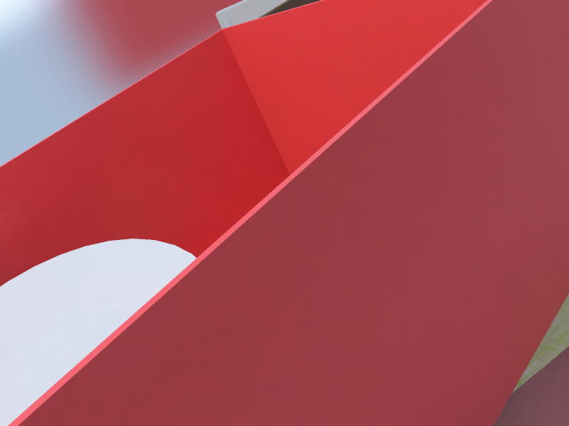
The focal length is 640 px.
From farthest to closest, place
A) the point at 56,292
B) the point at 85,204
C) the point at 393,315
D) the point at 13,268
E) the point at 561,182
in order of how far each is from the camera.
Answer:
the point at 85,204
the point at 13,268
the point at 56,292
the point at 561,182
the point at 393,315

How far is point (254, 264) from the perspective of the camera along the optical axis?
25.4 cm

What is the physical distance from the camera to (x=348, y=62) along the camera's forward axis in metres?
0.643

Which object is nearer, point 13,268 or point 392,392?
point 392,392

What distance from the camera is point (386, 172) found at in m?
0.311

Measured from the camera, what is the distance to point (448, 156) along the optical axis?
1.142 ft

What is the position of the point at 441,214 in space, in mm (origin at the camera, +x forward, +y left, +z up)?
(345, -85, -1)

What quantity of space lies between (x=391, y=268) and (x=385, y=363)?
48 millimetres

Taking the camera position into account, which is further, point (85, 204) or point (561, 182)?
point (85, 204)

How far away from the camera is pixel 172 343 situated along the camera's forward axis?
0.751ft

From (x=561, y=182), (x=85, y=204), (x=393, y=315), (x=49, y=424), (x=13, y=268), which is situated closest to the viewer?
(x=49, y=424)

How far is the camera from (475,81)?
365mm

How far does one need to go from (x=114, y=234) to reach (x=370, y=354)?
1.327 ft

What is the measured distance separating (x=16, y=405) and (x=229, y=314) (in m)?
0.280

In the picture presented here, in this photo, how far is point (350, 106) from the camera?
0.677m

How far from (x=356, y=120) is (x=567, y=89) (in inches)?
9.09

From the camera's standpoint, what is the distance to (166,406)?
8.98 inches

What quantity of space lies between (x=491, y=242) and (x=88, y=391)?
0.857ft

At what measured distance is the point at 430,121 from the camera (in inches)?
13.20

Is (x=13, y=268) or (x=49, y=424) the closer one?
(x=49, y=424)

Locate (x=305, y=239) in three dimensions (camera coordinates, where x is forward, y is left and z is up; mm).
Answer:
(274, -9, -11)

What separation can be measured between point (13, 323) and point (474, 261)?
36.2cm

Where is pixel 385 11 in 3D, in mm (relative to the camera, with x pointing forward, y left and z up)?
(579, -92, 184)
